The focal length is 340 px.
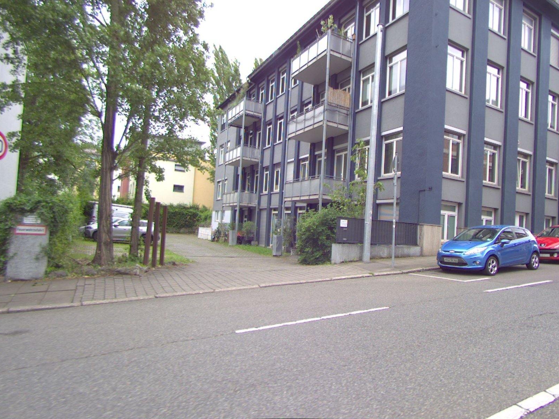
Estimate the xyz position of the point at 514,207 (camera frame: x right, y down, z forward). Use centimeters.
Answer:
(1255, -12, 1782)

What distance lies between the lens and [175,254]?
16950 millimetres

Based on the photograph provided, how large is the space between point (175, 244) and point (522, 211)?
70.5 ft

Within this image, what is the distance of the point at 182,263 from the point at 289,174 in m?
14.0

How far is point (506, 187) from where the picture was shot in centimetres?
1734

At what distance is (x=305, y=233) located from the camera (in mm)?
15647

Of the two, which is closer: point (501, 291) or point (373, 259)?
point (501, 291)

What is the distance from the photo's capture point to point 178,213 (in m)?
44.8

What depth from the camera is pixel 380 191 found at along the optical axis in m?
16.6

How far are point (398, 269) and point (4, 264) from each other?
10357 millimetres

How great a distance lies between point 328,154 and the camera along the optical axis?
2059cm

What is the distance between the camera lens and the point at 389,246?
44.2 feet

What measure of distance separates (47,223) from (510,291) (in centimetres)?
1067

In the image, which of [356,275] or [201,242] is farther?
[201,242]

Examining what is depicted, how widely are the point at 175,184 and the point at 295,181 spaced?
32.7 m

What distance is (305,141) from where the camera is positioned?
76.6 ft

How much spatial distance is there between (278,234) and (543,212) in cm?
1561

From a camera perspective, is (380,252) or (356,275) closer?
(356,275)

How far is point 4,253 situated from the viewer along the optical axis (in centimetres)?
810

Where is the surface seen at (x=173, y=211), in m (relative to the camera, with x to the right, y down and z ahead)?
(-13.44, 0.21, 44.51)

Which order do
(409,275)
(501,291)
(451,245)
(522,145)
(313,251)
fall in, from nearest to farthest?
(501,291), (409,275), (451,245), (313,251), (522,145)

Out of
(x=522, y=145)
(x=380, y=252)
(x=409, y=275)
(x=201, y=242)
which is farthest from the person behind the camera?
(x=201, y=242)

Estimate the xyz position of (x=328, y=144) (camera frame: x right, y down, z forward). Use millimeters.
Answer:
(2999, -3789, 20686)
